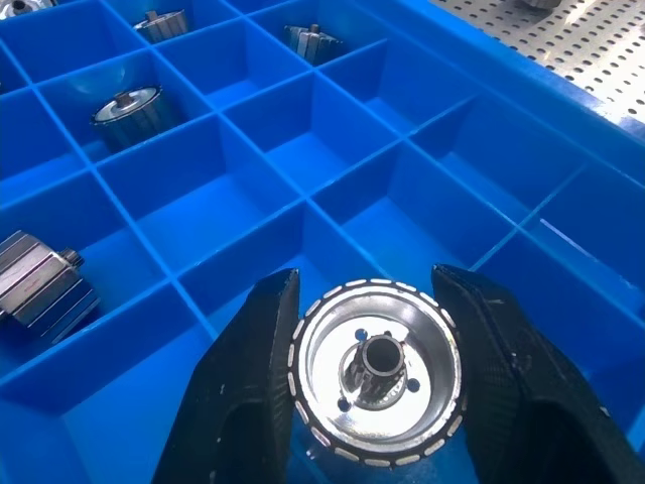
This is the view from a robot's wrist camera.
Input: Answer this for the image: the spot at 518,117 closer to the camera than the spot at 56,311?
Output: No.
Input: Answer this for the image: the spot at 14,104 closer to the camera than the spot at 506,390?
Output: No.
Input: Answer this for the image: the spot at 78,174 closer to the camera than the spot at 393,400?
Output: No.
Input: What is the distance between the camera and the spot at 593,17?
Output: 343 millimetres.
